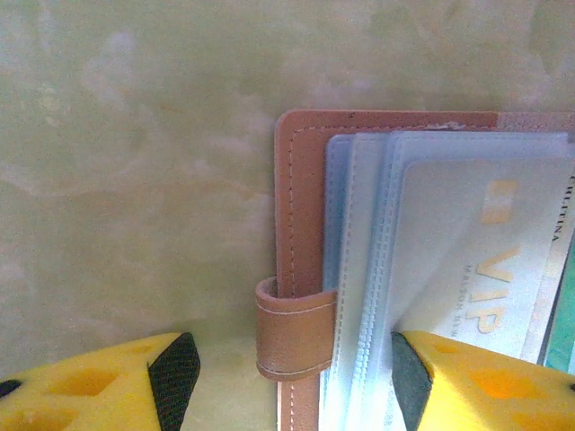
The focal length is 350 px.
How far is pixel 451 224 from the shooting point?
0.084 meters

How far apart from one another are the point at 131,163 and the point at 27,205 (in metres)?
0.024

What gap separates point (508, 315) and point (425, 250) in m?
0.037

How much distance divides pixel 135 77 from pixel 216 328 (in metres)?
0.063

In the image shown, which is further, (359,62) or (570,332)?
(570,332)

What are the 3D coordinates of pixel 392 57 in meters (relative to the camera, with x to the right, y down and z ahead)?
(0.026, -0.038, 0.086)

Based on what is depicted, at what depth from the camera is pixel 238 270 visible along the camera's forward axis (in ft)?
0.295

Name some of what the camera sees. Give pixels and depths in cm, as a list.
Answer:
- sleeved pale card (485, 260): 9.0 cm
- card holder (296, 224): 8.6 cm
- table (135, 162): 7.8 cm

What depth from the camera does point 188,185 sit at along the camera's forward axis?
0.082 meters

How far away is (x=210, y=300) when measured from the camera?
0.296 feet

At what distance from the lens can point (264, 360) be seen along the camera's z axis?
8.6 cm

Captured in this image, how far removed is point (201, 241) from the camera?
3.38 inches

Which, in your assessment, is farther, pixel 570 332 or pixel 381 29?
pixel 570 332

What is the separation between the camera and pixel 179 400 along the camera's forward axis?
0.279 ft

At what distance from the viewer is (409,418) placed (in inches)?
3.31

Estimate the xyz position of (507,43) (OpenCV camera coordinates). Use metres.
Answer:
(0.058, -0.045, 0.092)
